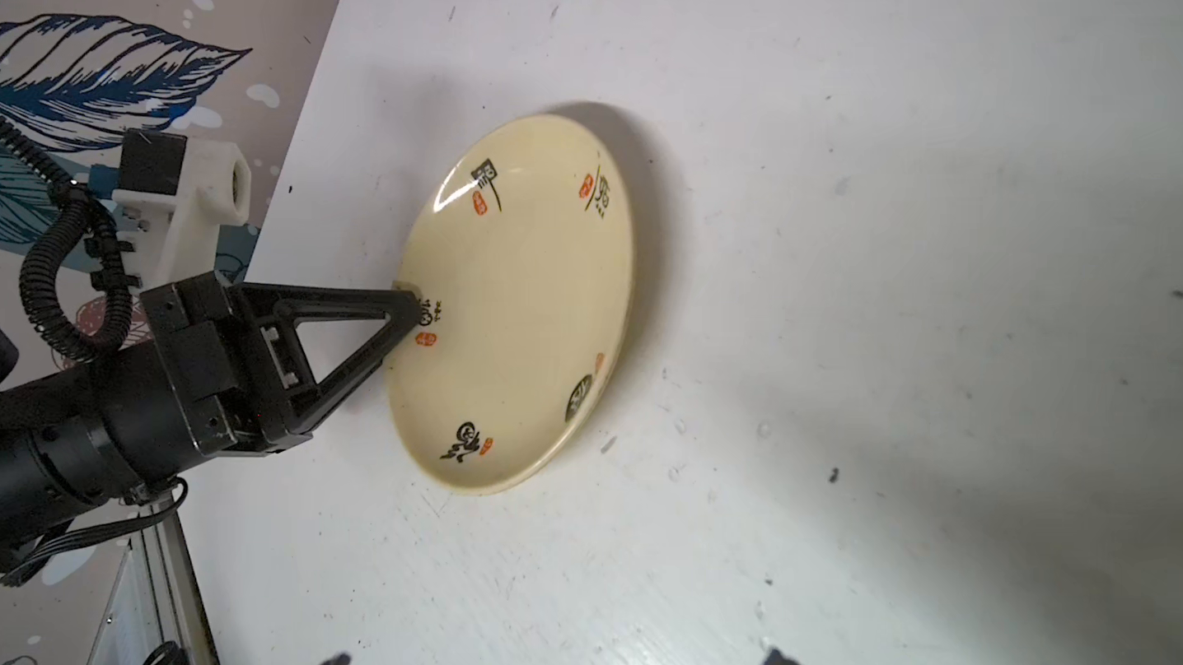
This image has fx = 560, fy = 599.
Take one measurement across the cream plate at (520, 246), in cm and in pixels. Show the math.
Physical size ~ 15.0 cm
Edges: (485, 493), (538, 115)
Size in pixels = sqrt((538 - 485)**2 + (493 - 115)**2) = 382 px
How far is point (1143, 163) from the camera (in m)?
0.119
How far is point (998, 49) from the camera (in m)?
0.141
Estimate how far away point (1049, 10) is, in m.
0.135
